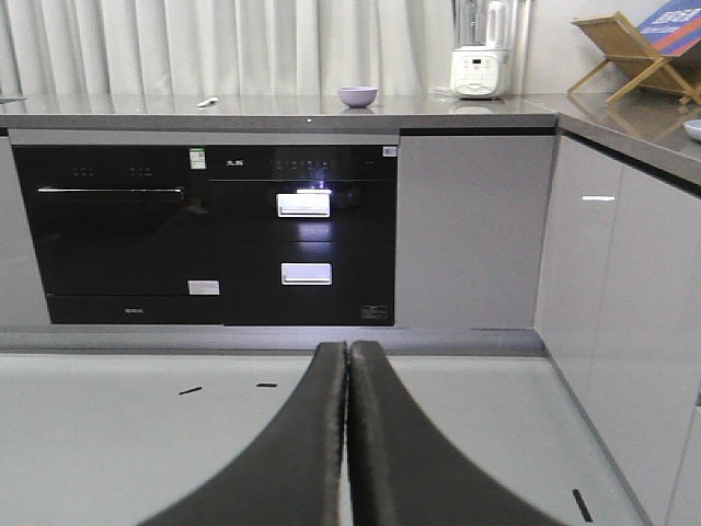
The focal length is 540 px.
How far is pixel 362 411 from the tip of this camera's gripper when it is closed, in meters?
0.030

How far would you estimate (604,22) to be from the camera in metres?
1.763

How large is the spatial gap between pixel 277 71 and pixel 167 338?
1.097 meters

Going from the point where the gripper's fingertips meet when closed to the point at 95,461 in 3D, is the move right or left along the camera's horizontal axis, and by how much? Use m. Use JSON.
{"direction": "left", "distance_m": 0.638}

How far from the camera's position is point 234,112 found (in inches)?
65.91

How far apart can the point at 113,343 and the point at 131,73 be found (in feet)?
3.515

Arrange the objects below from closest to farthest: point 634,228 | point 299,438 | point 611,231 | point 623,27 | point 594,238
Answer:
point 299,438 < point 634,228 < point 611,231 < point 594,238 < point 623,27

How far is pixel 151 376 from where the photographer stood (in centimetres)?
178.1

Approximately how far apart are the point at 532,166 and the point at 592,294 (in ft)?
1.477

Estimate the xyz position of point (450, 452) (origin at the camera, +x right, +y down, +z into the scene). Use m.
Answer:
(0.014, 0.028, 0.075)

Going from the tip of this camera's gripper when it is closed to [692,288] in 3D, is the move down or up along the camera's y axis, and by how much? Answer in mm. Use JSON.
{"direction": "down", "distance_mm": 43}

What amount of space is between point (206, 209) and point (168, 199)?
12.0 centimetres

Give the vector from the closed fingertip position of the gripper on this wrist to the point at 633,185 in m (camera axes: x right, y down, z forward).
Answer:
(0.593, -0.156, 1.017)

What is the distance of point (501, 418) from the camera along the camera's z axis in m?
1.557

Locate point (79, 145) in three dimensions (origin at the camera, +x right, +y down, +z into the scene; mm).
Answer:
(-810, -304, 1645)

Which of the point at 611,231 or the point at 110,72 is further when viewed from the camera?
the point at 110,72

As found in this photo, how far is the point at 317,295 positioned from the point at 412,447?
5.725 feet

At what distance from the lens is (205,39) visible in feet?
6.993

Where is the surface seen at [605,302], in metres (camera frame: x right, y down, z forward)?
(0.605, 0.135, 1.290)

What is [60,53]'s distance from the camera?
219.2 centimetres

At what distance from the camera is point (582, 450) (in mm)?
1427

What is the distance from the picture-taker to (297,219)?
5.636 feet

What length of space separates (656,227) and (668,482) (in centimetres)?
47.9

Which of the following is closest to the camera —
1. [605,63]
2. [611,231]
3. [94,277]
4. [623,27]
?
[611,231]

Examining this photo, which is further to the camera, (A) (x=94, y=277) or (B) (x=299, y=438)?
(A) (x=94, y=277)

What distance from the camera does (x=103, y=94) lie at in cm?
214.2

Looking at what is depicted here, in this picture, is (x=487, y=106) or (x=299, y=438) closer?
(x=299, y=438)
